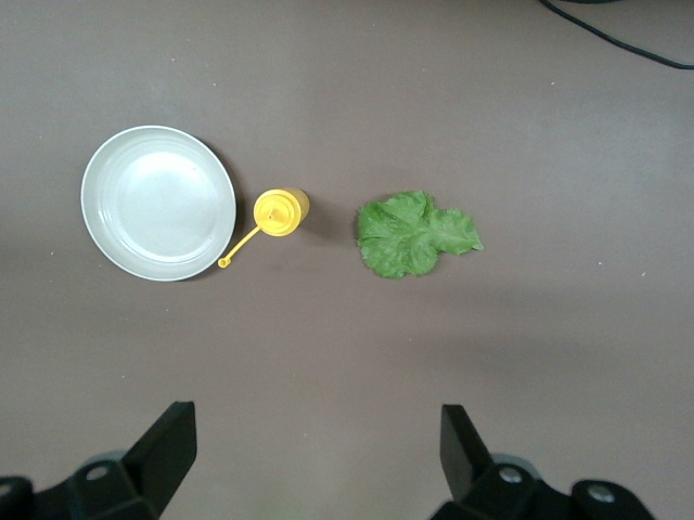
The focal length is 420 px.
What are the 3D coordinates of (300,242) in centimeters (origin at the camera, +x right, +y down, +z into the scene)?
(-6.6, -2.7, 57.0)

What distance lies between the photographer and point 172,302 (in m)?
0.586

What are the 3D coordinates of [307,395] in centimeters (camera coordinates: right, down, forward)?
(-6.2, 19.6, 61.2)

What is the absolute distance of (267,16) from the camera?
51.7 centimetres

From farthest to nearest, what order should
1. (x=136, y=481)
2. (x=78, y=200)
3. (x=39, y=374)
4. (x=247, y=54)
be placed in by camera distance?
(x=39, y=374) → (x=78, y=200) → (x=247, y=54) → (x=136, y=481)

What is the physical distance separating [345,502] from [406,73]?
62.8 centimetres

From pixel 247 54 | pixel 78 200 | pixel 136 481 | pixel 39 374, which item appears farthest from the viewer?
pixel 39 374

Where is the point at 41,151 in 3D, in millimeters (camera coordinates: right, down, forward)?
(-406, -146, 547)

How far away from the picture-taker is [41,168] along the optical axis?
1.809 ft

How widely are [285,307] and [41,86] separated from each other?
424 millimetres

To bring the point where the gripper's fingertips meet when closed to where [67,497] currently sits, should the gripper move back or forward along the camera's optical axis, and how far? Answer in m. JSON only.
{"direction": "back", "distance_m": 0.066}

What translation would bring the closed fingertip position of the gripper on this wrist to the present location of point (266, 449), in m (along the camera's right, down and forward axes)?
(-0.115, 0.222, 0.465)

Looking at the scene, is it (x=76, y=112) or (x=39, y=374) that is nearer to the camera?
(x=76, y=112)

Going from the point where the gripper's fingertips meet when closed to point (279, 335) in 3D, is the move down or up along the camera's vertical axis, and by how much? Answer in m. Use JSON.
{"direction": "down", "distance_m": 0.044}

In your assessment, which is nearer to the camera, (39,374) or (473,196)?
(473,196)

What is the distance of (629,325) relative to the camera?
591mm

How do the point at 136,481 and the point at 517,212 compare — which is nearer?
the point at 136,481

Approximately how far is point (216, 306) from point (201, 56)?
32.7cm

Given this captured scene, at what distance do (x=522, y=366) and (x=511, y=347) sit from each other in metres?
0.035

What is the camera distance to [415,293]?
0.583 m

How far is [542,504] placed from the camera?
0.323 ft

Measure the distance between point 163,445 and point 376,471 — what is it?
585 mm

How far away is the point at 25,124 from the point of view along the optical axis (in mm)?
541

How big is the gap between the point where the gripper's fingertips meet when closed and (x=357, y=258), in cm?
41.6

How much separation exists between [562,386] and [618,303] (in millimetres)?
142

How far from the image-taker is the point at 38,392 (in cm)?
61.1

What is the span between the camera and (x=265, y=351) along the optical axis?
59.9 cm
